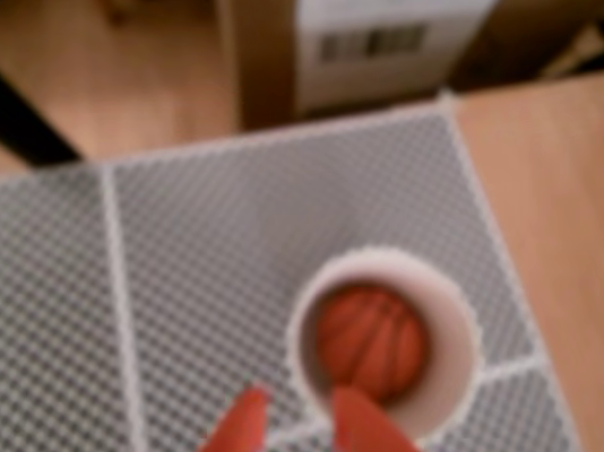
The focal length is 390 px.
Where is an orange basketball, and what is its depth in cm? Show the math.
Location: (371, 341)
Edge pixels: (316, 322), (428, 361)
Apparent size = √((428 - 316)² + (361 - 322)²) = 119 px
True size ≈ 6.6 cm
Depth = focal length × true size / apparent size = 390 × 6.6 / 119 = 21.6 cm
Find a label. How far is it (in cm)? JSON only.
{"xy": [373, 24], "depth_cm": 41.3}
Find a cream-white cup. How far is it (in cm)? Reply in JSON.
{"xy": [457, 323], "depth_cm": 19.7}
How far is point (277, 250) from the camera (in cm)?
28.6
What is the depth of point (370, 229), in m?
0.298
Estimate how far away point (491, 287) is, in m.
0.298
